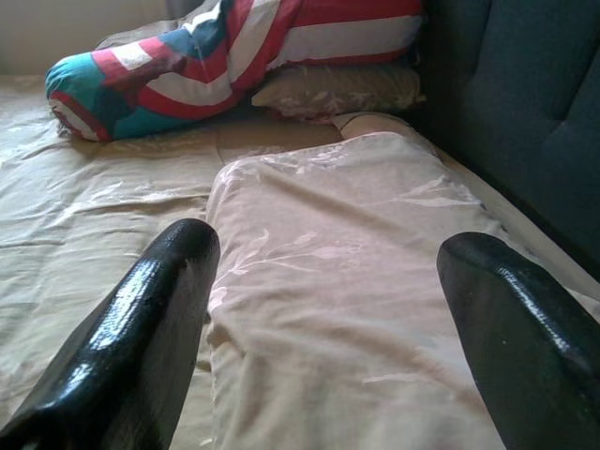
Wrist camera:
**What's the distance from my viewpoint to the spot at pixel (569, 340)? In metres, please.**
Roughly 0.060 metres.

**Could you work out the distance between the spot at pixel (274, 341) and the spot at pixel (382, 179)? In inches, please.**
It comes to 12.1 inches.

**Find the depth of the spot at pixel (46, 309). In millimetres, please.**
Roughly 501 millimetres.

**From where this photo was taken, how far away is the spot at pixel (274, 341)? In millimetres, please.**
Roughly 337 millimetres.

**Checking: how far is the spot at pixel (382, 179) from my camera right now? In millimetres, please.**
It's roughly 552 millimetres from the lens.

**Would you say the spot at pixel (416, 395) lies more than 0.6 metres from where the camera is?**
No.

